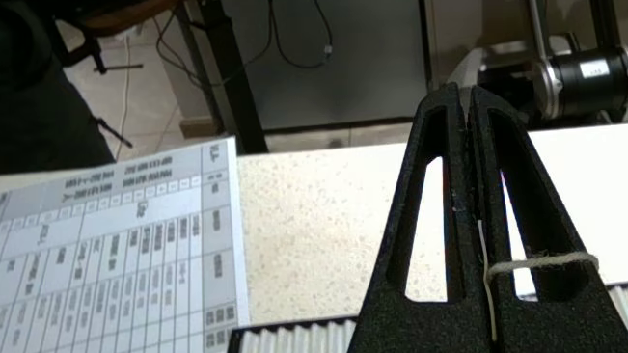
Of the two, pixel (477, 19) and pixel (250, 269), which one is farther back?
Answer: pixel (477, 19)
the depth at pixel (103, 324)?
Answer: 41.4 cm
which is nearer, pixel (110, 97) or pixel (324, 276)
Answer: pixel (324, 276)
Is pixel (572, 107) or is pixel (151, 226) the farther one from the camera?
Answer: pixel (572, 107)
If you measured straight from pixel (151, 226) to pixel (477, 19) with a ruler, what would you get?
Answer: 141.8 cm
How far do you reckon pixel (110, 97) is from pixel (572, 107)?
Answer: 153.2 cm
I'd like to know the distance between pixel (250, 269) and pixel (103, 324).
Answer: 9.2 cm
